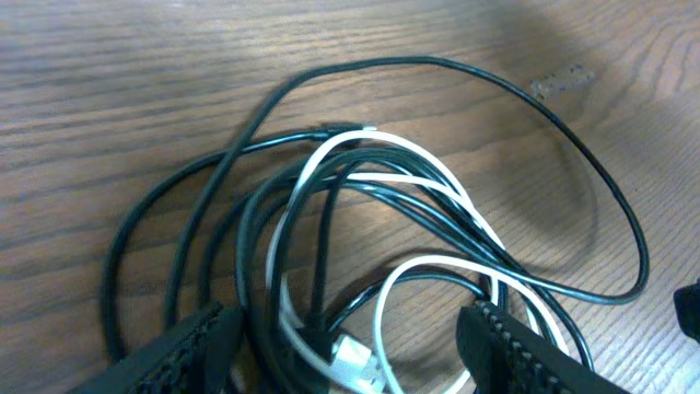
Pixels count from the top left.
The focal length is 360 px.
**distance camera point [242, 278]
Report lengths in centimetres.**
13.2

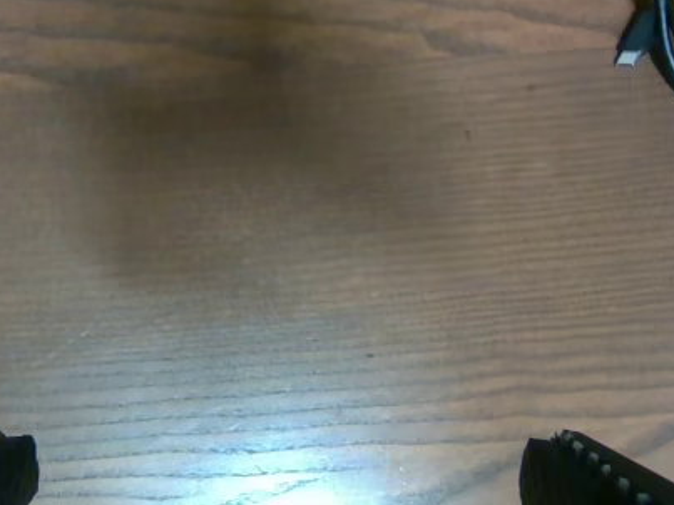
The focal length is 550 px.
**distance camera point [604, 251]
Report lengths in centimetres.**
26.9

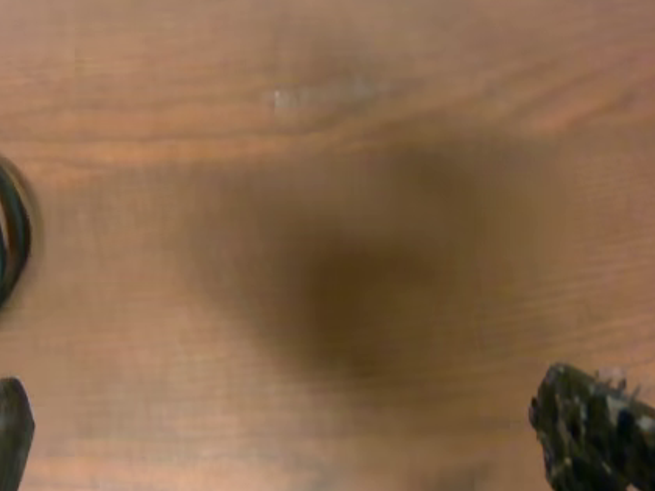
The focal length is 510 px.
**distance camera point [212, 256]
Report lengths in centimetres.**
28.3

